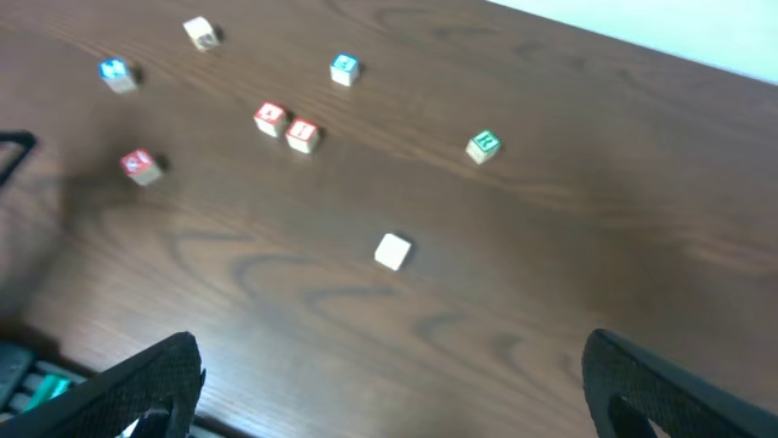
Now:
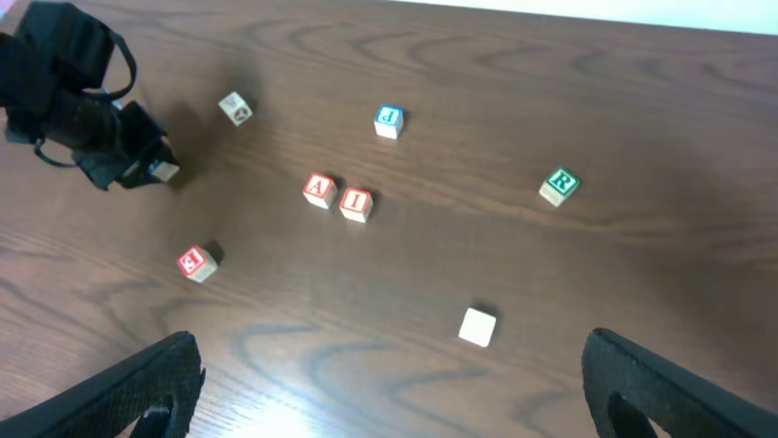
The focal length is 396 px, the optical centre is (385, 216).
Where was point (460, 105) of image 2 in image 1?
[411, 67]
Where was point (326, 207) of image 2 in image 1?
[274, 135]
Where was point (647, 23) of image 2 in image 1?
[582, 27]
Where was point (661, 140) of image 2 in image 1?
[576, 124]
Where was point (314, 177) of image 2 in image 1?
[267, 104]
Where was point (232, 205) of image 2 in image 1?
[185, 120]
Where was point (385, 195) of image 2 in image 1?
[331, 133]
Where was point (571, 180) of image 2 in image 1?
[493, 141]
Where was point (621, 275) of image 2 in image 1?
[523, 227]
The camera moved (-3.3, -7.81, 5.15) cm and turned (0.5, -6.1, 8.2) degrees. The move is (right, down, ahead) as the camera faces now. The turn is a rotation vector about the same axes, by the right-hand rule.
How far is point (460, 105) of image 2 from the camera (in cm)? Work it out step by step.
Same point in image 1: (411, 67)
Lens distortion: small
Corrected for the turn = (411, 67) rotated by (-0.5, 6.1, -8.2) degrees = (432, 64)
Parallax in y = 64 - 105 = -41 px
Pixels from centre = 64 - 216 = -152 px
Depth = (focal length * move down - pixels from centre * move ahead) / parallax = (396 * (-7.81) - (-152) * 5.15) / (-41) = (-3092.76 - (-782.8)) / (-41) = -2309.96 / (-41) = 56.3 cm
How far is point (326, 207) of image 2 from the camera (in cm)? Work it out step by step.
Same point in image 1: (274, 135)
Lens distortion: small
Corrected for the turn = (274, 135) rotated by (-0.5, 6.1, -8.2) degrees = (309, 154)
Parallax in y = 154 - 207 = -53 px
Pixels from centre = 154 - 216 = -62 px
Depth = (focal length * move down - pixels from centre * move ahead) / parallax = (396 * (-7.81) - (-62) * 5.15) / (-53) = (-3092.76 - (-319.3)) / (-53) = -2773.46 / (-53) = 52.3 cm
